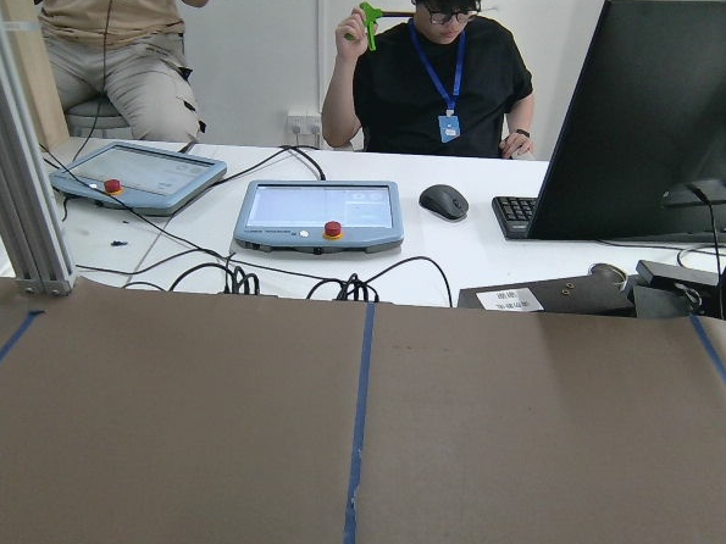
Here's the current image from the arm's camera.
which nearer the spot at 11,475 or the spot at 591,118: the spot at 11,475
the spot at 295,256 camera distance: 96.8 cm
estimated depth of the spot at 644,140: 69.4 cm
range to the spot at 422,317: 69.3 cm
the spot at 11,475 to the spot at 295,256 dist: 54.9 cm
